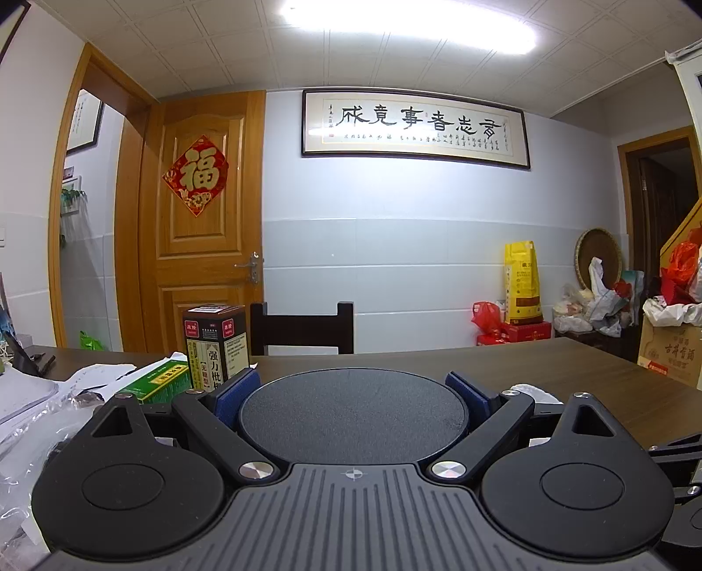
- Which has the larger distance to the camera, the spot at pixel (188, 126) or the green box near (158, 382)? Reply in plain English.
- It's the spot at pixel (188, 126).
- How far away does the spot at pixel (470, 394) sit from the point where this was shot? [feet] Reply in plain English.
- About 0.4 feet from the camera.
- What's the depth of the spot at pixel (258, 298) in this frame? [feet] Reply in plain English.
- 6.1 feet.
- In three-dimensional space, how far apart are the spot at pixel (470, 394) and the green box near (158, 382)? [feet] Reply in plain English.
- It's about 1.4 feet.
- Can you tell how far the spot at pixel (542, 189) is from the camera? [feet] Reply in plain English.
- Estimated at 6.7 feet.
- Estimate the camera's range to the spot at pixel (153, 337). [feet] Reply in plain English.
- 6.0 feet, roughly.
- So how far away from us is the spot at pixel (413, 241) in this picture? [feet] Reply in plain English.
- Estimated at 6.6 feet.
